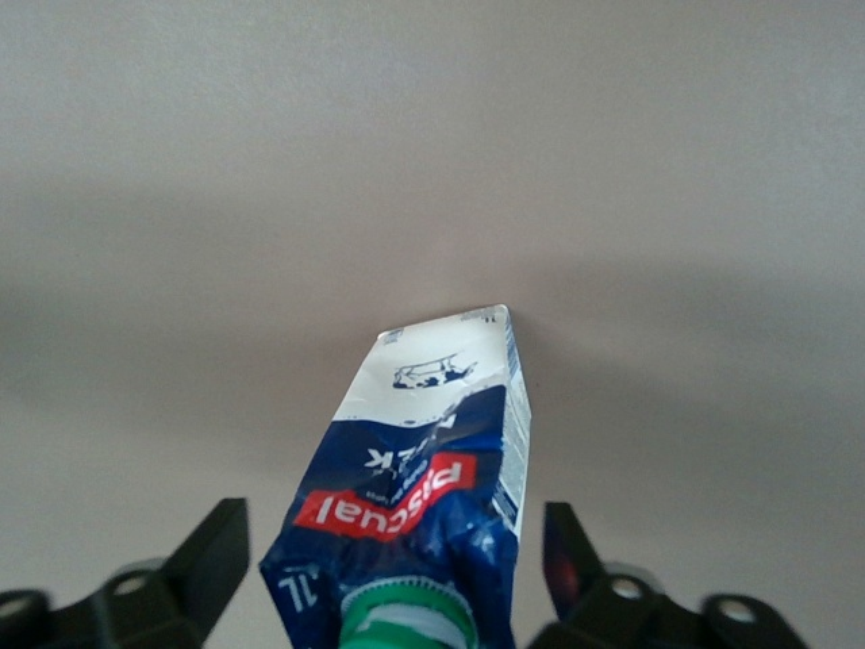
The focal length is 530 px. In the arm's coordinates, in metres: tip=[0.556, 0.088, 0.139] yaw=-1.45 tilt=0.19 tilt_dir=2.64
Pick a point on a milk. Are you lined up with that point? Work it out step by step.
Milk: pixel (419, 473)
Where the gripper would land: (442, 362)
Offset right in the image ≈ 0.006 m (measured in the arm's xy plane; from this camera angle, the point appears left of the landing spot)
Offset up in the image ≈ 0.018 m (measured in the arm's xy plane; from this camera angle, the point appears below the landing spot)
Image right, in the arm's axes = (cos(yaw), sin(yaw)) = (cos(-1.45), sin(-1.45)) = (0.121, -0.993)
Image up, in the arm's axes = (-sin(yaw), cos(yaw)) = (0.993, 0.121)
Move = offset right × image right + offset up × image up = 0.006 × (0.121, -0.993) + 0.018 × (0.993, 0.121) = (0.019, -0.004) m
Goal = tip + move = (0.556, 0.088) + (0.019, -0.004) = (0.575, 0.084) m
Length of the move = √(0.019² + (-0.004)²) = 0.019 m
Lined up (within 0.02 m)? 0.019 < 0.02, so yes
